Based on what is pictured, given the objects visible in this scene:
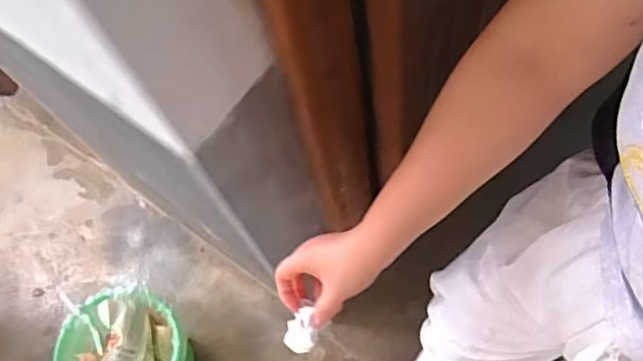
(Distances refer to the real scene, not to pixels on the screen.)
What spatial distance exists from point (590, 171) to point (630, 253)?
171mm

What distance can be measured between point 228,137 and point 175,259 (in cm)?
92.7

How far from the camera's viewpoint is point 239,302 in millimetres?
1427

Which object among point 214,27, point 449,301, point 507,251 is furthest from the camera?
point 449,301

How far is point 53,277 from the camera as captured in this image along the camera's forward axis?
150.3 centimetres

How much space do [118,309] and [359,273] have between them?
2.668 ft

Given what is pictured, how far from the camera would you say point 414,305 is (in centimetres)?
129.1

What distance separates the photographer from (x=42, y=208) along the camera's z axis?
5.236 ft

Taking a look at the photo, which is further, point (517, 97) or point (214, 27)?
point (214, 27)

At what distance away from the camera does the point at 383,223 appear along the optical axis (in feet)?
1.667

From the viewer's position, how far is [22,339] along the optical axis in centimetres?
145.3

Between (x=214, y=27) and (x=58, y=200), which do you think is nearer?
(x=214, y=27)

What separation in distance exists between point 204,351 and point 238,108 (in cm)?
91.9

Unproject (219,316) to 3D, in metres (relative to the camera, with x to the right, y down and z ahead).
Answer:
(-0.245, 0.329, 1.413)

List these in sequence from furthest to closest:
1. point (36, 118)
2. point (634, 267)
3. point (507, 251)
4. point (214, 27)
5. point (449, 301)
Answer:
1. point (36, 118)
2. point (449, 301)
3. point (507, 251)
4. point (214, 27)
5. point (634, 267)

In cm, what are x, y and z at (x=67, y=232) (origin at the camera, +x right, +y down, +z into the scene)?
(-65.2, 13.4, 153.9)

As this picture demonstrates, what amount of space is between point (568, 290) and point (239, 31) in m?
0.402

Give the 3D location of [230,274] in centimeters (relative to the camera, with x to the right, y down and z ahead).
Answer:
(-22.6, 23.6, 146.3)

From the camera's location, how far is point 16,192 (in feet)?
5.303

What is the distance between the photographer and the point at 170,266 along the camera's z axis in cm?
147.7

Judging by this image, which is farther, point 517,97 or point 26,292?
point 26,292

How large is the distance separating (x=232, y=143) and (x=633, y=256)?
41.6cm

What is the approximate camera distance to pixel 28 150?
65.35 inches
